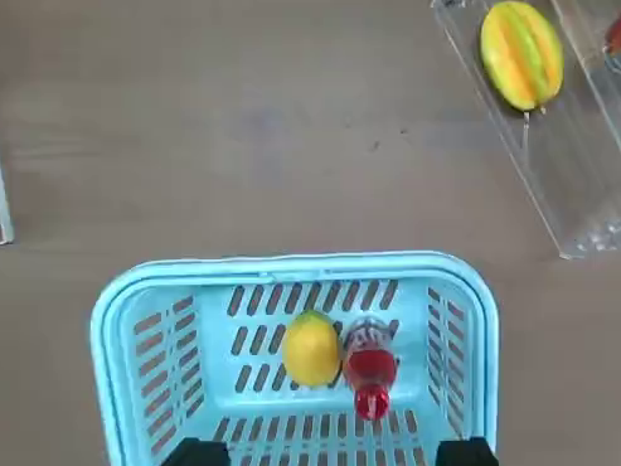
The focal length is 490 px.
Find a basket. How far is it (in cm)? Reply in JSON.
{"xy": [294, 379], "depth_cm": 53.1}
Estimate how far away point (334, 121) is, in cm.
52.3
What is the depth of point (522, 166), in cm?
53.8
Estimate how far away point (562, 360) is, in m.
0.587
